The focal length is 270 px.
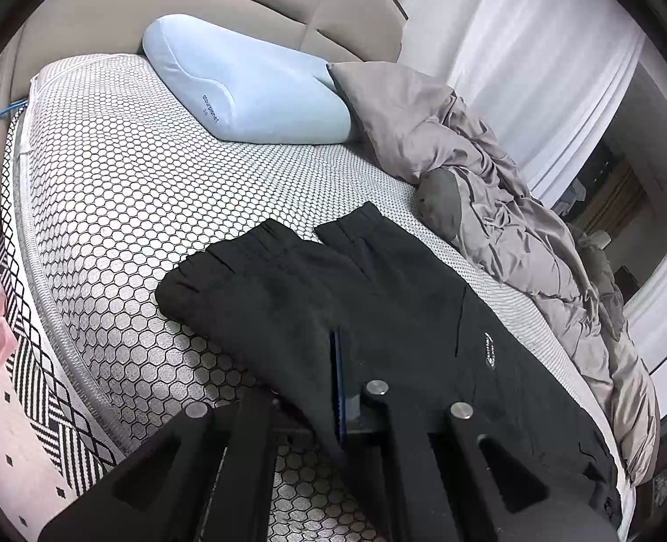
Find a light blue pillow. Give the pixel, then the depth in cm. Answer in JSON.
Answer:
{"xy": [249, 90], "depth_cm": 38.4}

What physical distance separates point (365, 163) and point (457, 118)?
1.251 ft

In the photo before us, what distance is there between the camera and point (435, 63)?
157.5cm

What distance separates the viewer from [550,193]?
1.507 meters

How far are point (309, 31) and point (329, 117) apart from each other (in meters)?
0.772

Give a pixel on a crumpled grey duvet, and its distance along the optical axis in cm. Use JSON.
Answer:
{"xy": [514, 214], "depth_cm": 72.3}

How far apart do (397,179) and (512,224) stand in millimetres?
386

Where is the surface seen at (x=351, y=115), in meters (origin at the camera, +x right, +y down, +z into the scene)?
(0.047, -0.402, 0.625)

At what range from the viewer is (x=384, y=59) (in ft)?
4.762

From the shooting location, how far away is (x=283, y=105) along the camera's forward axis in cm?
41.9

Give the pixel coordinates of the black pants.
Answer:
[381, 303]

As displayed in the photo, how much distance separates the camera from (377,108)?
2.025 ft

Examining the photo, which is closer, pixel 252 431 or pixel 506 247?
pixel 252 431

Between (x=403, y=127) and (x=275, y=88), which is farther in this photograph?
(x=403, y=127)

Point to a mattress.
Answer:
(116, 196)

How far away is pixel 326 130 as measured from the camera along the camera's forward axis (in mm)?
556

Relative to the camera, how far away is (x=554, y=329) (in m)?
0.610

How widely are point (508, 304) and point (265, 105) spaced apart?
0.647 metres

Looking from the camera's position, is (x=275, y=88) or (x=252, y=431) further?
(x=275, y=88)

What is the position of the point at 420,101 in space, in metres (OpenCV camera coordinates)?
(0.262, -0.504, 0.670)

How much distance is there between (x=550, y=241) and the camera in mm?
682
